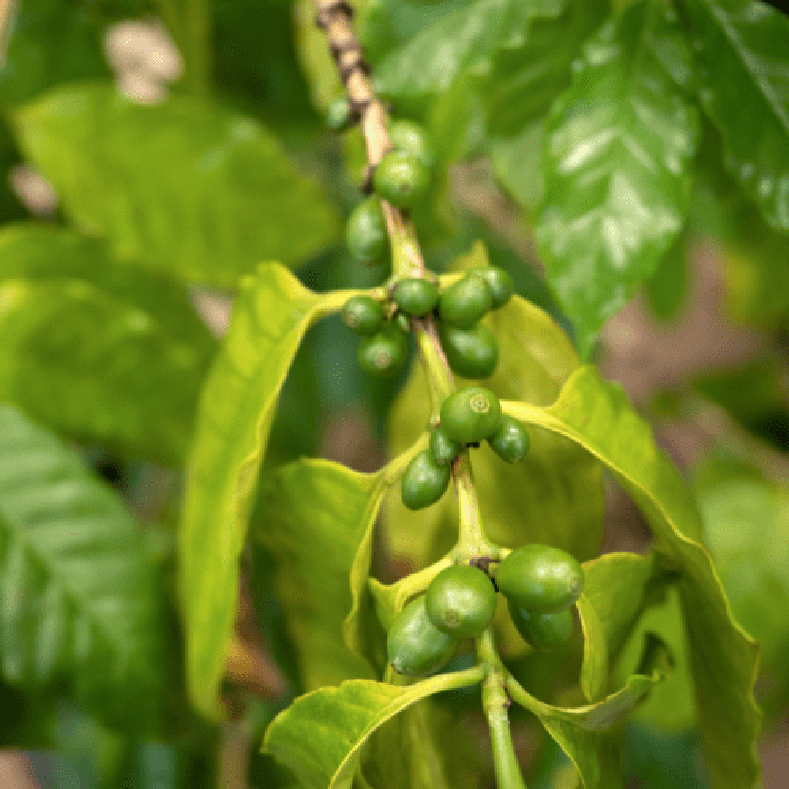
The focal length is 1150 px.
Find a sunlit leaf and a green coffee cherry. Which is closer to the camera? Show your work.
Sunlit leaf: at (174, 182), depth ≈ 30.7 cm
Green coffee cherry: at (540, 578), depth ≈ 16.8 cm
Depths: 16.8 < 30.7
Answer: green coffee cherry
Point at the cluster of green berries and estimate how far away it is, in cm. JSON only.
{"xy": [475, 608], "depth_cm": 16.7}
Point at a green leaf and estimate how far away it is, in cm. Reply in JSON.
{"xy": [235, 459], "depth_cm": 21.1}
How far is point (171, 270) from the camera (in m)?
0.311
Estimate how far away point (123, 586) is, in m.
0.267
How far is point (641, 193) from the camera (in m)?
0.218
